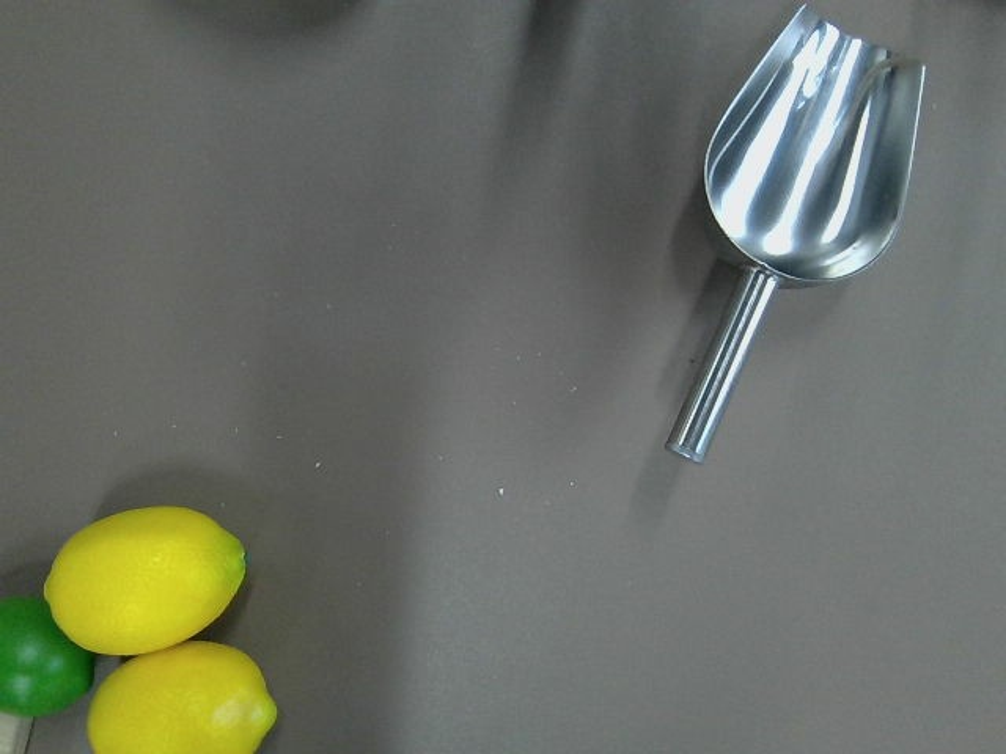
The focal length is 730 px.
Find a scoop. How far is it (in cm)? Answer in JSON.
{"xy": [811, 148], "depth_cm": 35.5}
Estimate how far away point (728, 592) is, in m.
0.382
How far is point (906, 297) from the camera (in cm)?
37.8
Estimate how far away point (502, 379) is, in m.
0.378
